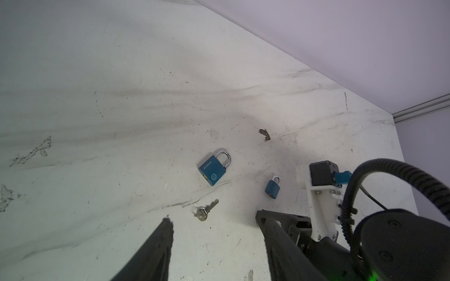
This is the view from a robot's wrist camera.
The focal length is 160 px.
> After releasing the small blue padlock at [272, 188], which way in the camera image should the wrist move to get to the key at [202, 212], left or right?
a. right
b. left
b. left
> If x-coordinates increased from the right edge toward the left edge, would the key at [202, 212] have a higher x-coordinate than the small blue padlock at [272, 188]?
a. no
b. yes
b. yes
